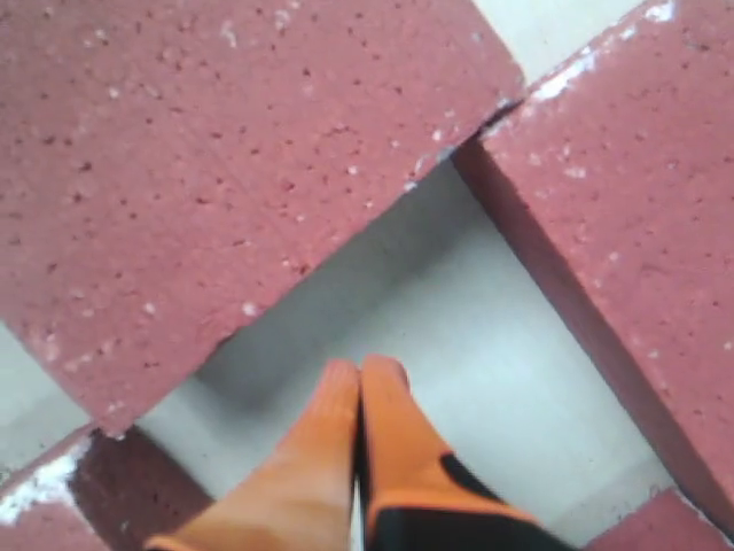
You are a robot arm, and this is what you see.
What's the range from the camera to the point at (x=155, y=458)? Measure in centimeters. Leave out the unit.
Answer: 17.1
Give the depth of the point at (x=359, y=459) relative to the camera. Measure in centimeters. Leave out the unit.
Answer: 9.9
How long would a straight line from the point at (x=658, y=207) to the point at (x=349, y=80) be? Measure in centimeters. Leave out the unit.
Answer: 7.2
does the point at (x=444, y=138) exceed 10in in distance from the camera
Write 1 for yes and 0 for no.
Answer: 0
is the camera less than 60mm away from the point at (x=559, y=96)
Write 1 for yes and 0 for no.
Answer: 0
